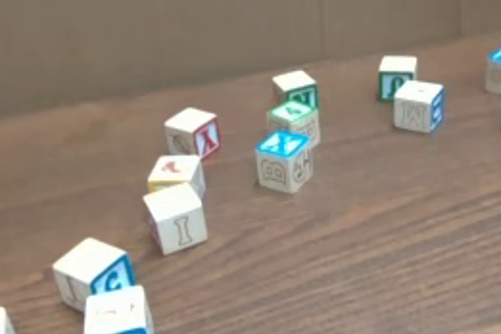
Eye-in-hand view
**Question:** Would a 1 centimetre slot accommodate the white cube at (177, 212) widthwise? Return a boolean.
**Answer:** False

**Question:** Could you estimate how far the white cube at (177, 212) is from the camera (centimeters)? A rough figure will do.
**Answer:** 38 centimetres

